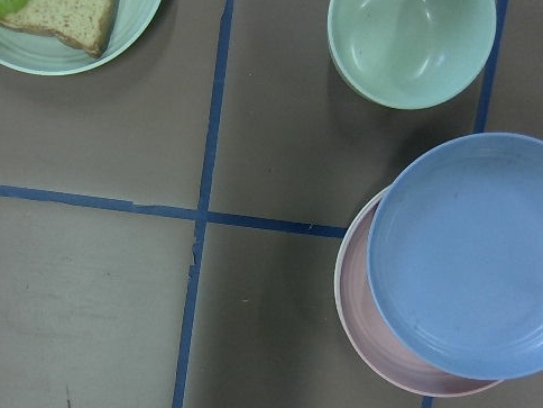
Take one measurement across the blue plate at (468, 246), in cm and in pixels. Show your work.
True span ≈ 20.3 cm
Edge pixels: (468, 136), (468, 377)
Span in the image = 377 − 136 = 241 px
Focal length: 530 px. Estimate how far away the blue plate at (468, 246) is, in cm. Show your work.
Distance from the camera = focal length × true span / span in the image = 530 × 20.3 / 241 = 44.6 cm
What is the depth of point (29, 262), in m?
0.490
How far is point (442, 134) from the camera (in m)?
0.479
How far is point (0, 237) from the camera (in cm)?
48.6
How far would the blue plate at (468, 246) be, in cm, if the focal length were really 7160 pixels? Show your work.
Distance from the camera = focal length × true span / span in the image = 7160 × 20.3 / 241 = 603.1 cm
